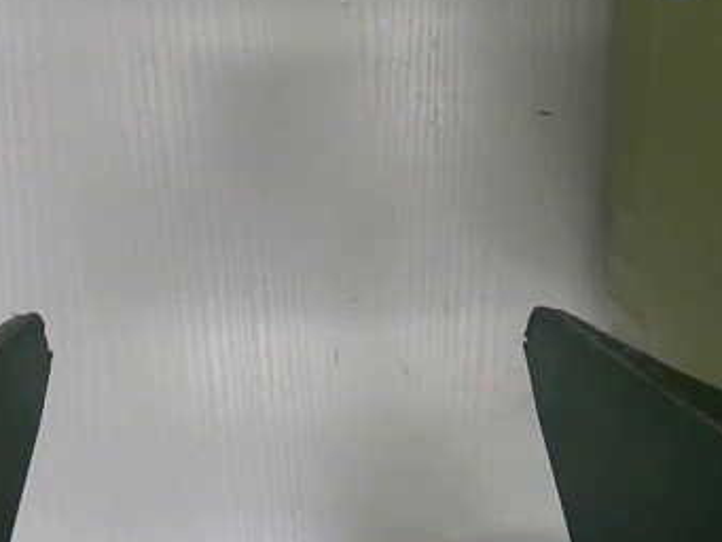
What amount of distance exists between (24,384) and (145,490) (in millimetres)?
218

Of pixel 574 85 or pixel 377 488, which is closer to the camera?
pixel 574 85

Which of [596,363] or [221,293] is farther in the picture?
[221,293]

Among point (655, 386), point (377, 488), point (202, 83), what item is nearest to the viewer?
point (655, 386)

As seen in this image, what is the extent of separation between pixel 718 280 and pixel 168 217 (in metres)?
0.193

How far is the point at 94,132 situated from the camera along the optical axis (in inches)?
11.73

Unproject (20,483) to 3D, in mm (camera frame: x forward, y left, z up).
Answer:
(133, 56, -35)

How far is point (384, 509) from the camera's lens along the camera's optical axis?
34.7cm

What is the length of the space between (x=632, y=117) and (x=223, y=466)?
0.667ft

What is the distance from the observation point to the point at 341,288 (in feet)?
1.051

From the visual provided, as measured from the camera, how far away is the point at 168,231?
310mm

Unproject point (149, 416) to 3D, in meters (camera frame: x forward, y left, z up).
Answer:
(0.330, 0.085, -0.058)

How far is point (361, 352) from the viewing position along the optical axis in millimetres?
328

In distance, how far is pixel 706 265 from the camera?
202 mm

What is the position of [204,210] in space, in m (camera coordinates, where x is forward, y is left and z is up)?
(0.309, 0.059, 0.023)

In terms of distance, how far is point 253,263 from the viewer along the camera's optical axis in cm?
31.5

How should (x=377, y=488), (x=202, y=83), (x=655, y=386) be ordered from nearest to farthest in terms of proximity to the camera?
(x=655, y=386) → (x=202, y=83) → (x=377, y=488)

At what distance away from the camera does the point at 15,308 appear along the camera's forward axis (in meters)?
0.314

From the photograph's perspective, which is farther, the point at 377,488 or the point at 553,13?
the point at 377,488

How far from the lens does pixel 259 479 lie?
34.0 cm

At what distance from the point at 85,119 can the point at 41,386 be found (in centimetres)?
17.6

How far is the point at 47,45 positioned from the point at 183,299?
4.20 inches

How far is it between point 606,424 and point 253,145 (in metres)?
0.211
